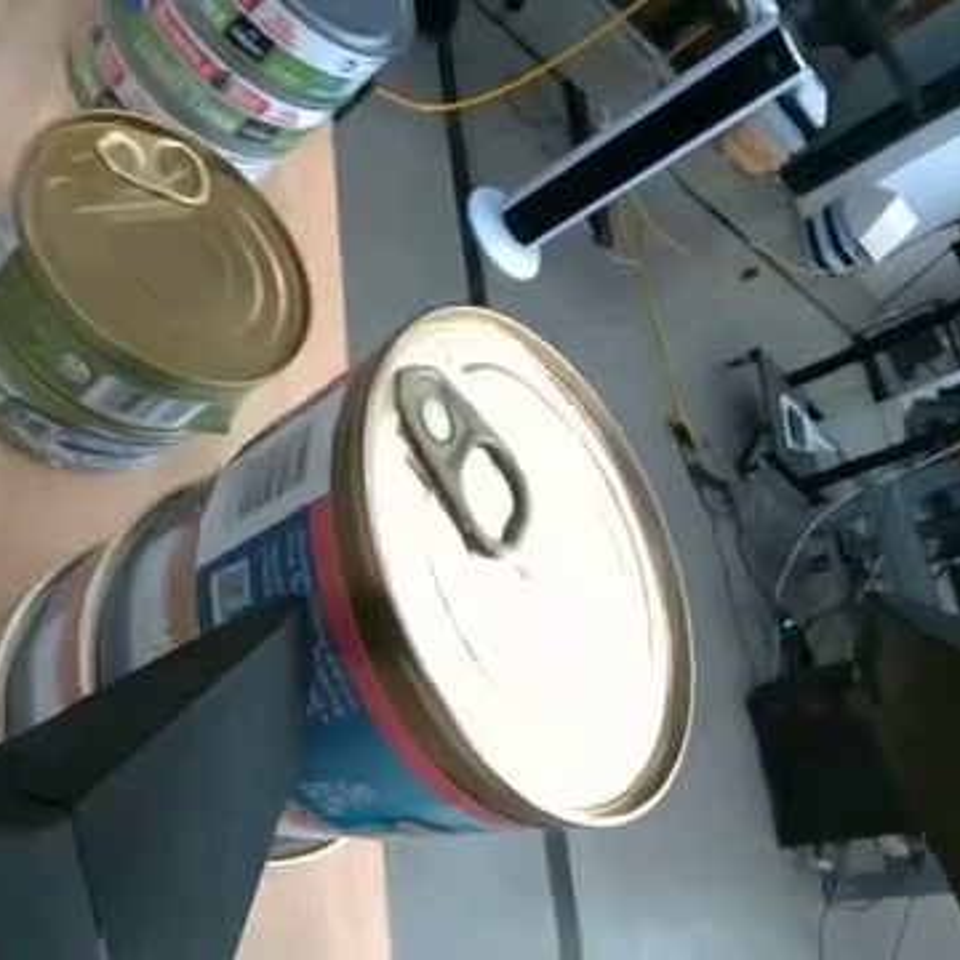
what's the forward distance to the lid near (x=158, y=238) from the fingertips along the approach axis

14.9 centimeters along the approach axis.

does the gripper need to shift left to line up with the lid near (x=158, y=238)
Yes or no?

Yes

